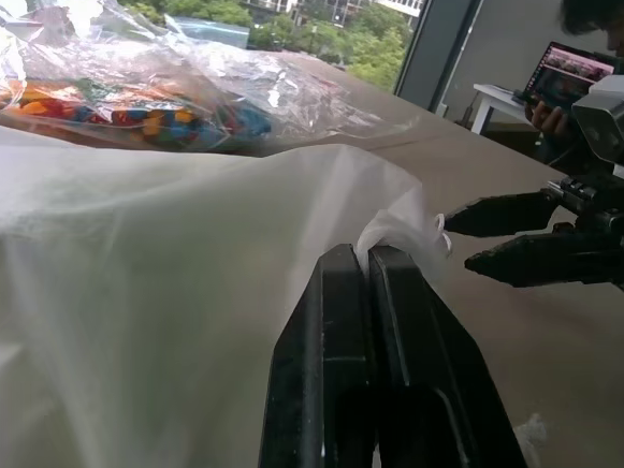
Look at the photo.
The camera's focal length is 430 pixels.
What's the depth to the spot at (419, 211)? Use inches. 4.6 inches.
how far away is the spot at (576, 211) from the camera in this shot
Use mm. 246 millimetres.
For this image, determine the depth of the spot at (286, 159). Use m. 0.135 metres.
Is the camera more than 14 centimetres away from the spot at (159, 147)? Yes.
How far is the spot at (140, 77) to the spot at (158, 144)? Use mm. 53 millimetres.
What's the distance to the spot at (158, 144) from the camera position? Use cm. 32.1 centimetres.
